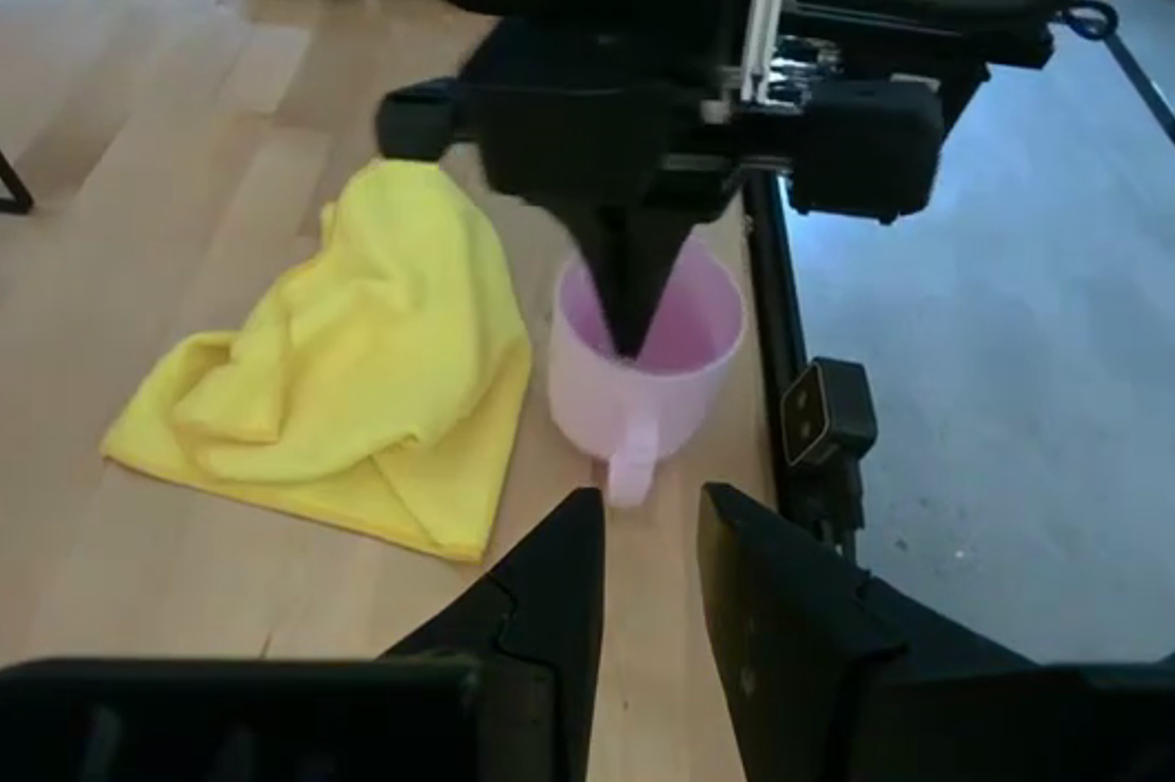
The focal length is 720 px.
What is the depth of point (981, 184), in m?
2.024
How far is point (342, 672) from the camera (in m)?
0.035
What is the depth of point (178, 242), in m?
0.432
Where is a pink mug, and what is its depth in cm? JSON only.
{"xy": [630, 406], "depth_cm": 32.2}
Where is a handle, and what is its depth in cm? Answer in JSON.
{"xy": [635, 457], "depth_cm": 34.3}
